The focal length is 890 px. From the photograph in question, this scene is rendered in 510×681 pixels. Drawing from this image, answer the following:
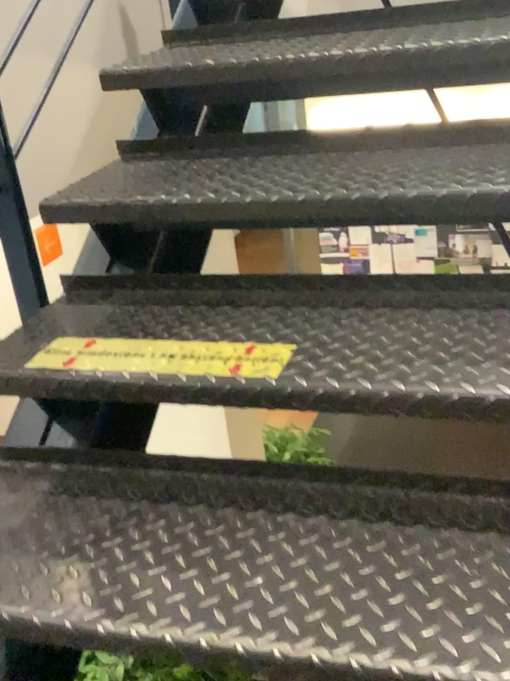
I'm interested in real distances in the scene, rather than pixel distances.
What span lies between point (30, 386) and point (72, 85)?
234cm

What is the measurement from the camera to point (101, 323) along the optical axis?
57.6 inches

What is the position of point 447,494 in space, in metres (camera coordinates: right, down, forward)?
(0.25, 0.20, 1.18)

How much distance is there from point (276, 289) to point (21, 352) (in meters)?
0.42

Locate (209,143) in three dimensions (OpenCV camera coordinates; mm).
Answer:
(-87, -375, 1692)

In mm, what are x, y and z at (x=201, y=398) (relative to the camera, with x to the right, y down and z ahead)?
(-74, 80, 1236)

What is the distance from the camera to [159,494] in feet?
4.27

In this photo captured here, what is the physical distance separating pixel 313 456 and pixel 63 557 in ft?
1.17

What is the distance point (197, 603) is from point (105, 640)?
0.40ft

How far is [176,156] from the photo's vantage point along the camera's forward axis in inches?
64.6

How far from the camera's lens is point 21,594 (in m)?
1.14

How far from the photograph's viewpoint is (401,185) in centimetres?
140

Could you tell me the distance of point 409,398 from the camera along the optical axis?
3.72 feet

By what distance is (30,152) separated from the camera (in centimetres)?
324

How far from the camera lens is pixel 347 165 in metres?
1.49

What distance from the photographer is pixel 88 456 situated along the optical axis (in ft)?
4.77

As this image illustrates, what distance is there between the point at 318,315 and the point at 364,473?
26 cm

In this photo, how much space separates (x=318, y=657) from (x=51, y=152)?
2.74 meters
